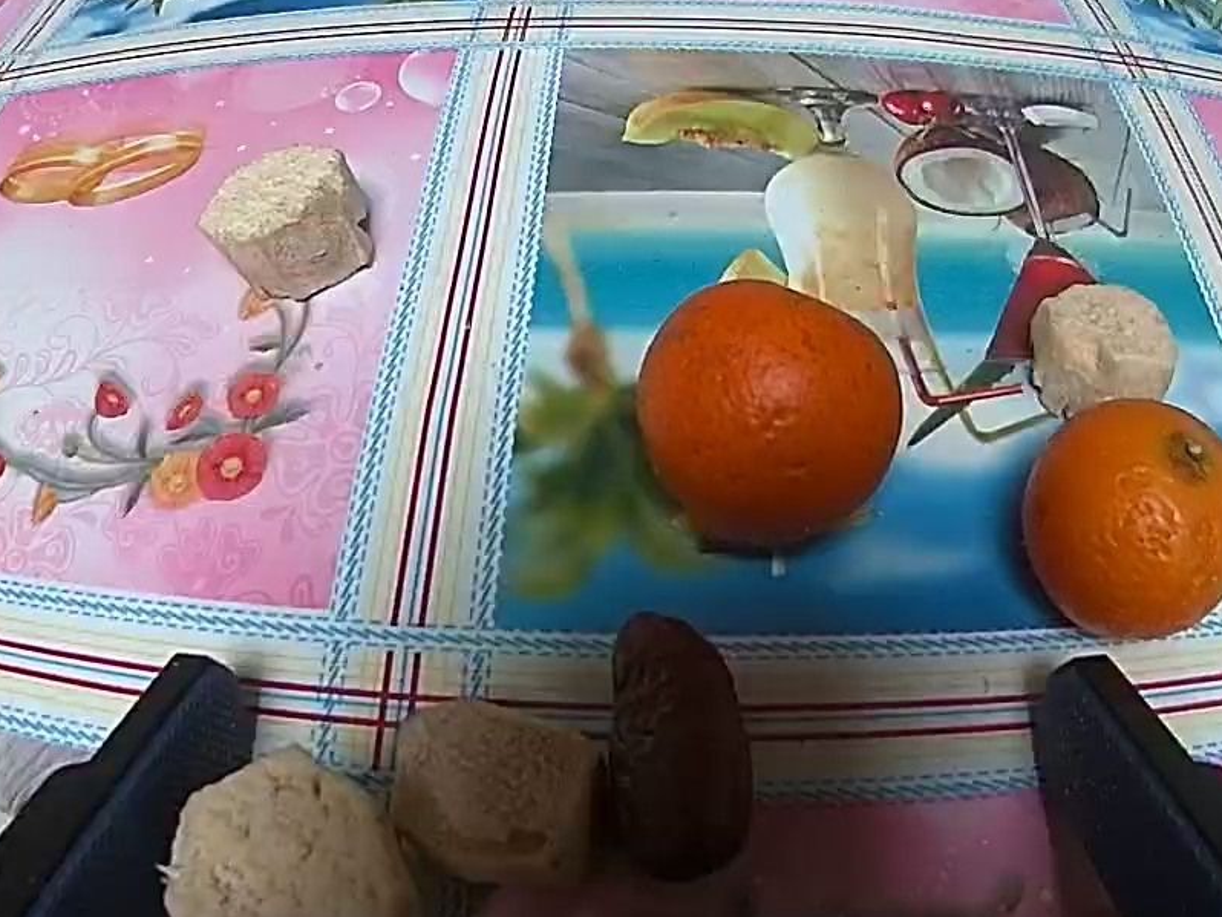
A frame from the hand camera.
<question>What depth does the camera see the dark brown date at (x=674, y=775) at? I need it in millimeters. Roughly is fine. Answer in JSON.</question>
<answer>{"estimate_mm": 94}</answer>
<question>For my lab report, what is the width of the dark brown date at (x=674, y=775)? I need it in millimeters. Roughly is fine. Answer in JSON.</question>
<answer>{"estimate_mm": 15}</answer>
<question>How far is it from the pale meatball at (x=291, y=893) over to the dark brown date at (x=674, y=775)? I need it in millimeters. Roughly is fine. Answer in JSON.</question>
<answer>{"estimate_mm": 41}</answer>
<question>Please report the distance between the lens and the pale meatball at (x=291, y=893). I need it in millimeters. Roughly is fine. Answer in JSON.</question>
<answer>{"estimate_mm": 75}</answer>
